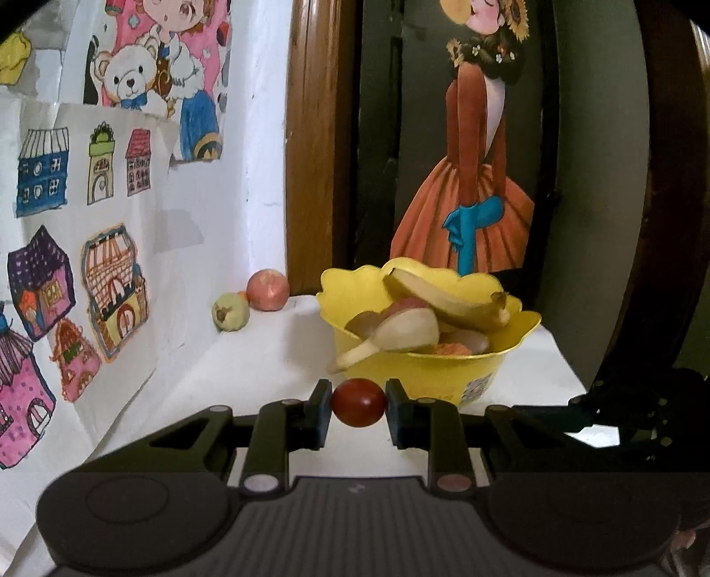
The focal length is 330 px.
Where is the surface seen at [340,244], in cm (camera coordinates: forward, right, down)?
(63.5, -3.4, -12.4)

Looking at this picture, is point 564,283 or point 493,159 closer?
point 493,159

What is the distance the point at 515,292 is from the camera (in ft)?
3.727

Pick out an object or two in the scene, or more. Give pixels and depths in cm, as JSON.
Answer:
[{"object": "smaller green fruit", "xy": [230, 312], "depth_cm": 42.0}, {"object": "red cherry tomato", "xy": [357, 403], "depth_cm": 13.2}, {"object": "yellow bowl", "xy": [426, 373], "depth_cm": 24.2}, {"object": "reddish apple", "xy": [267, 290], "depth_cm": 47.8}]

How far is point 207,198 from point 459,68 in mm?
737

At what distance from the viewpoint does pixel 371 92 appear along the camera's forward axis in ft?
2.029

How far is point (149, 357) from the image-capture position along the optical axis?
280mm

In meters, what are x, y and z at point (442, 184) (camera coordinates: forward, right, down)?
(0.796, 0.221, -0.321)

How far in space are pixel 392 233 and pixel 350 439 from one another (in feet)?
1.971

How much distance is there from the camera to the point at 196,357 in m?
0.371

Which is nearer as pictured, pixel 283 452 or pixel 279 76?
pixel 283 452

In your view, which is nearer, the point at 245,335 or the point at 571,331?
the point at 245,335

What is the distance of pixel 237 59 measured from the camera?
0.361 m

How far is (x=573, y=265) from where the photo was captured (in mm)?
1180

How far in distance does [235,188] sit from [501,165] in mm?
783

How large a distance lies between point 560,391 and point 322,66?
56.8 cm

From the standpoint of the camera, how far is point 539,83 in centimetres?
80.6

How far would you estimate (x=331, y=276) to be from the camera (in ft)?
1.149
